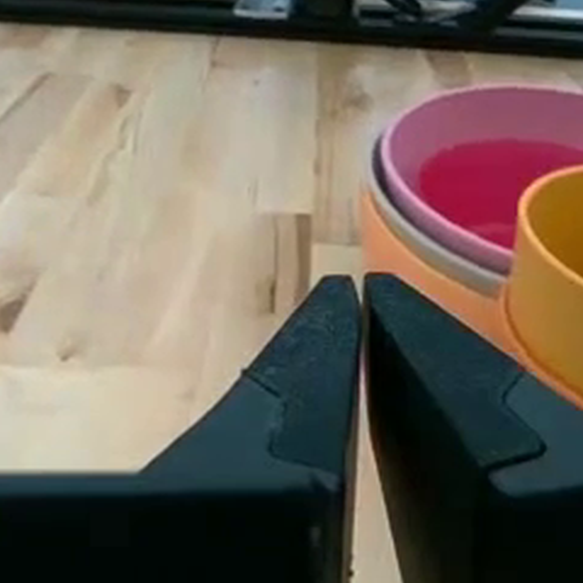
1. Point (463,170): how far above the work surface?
~61 mm
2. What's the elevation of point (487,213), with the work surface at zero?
~40 mm
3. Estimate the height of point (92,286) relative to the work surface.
~0 mm
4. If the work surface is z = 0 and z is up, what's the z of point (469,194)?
~49 mm
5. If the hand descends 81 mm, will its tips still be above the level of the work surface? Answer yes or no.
yes
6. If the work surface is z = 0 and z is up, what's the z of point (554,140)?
~76 mm
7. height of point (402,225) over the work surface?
~81 mm
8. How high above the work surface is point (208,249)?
~0 mm
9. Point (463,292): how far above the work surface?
~70 mm
